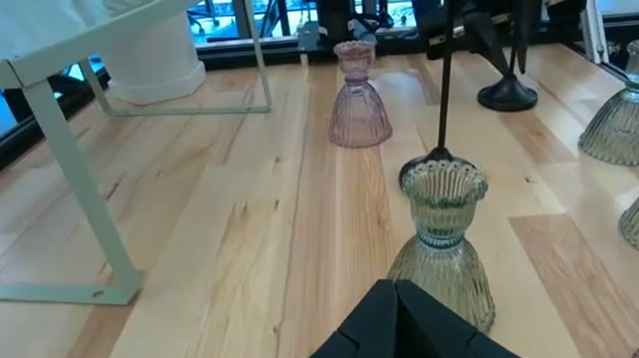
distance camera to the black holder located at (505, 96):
472 mm
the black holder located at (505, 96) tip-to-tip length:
67 mm
